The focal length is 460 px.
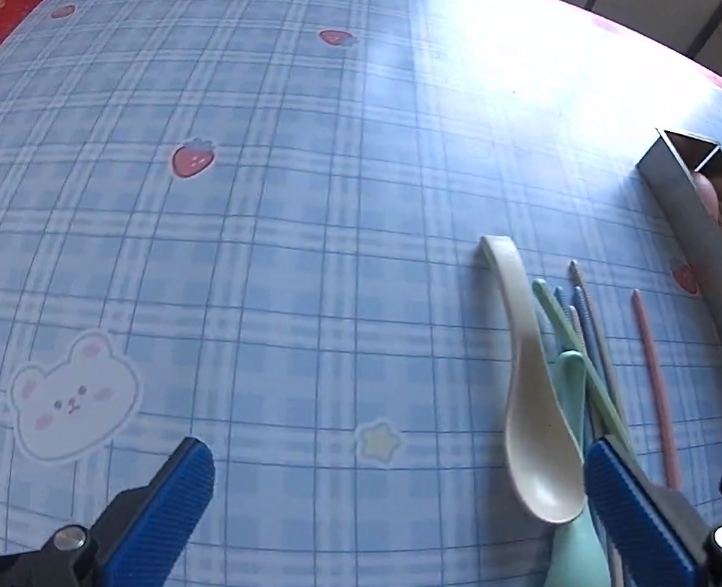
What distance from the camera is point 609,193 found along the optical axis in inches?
11.26

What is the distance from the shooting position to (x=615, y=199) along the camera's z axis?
0.934ft

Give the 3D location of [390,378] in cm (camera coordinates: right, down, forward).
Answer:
(1.3, 3.7, 19.9)

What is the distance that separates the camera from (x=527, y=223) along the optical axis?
25.7 centimetres

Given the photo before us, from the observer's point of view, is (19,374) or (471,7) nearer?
(19,374)

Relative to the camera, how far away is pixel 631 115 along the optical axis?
1.149ft

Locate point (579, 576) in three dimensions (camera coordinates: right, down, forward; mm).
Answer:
(89, 117, 149)

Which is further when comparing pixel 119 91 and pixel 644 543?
pixel 119 91

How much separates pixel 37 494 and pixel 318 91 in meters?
0.275

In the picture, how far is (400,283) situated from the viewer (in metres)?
0.222

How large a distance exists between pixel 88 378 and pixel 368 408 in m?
0.125

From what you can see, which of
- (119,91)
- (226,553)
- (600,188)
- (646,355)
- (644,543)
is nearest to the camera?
(644,543)

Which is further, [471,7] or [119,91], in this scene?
[471,7]

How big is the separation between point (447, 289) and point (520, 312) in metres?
0.039

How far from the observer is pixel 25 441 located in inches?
6.11

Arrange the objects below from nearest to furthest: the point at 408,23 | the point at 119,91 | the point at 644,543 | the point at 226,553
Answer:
the point at 644,543
the point at 226,553
the point at 119,91
the point at 408,23

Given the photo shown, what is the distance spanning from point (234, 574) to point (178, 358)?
0.303ft

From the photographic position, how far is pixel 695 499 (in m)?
0.188

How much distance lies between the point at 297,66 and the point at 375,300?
186 millimetres

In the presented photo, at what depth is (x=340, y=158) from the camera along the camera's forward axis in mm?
255

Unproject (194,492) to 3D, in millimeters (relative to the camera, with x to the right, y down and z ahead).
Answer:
(-40, 46, 97)

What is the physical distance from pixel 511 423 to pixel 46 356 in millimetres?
211

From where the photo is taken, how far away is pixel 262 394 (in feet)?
0.610
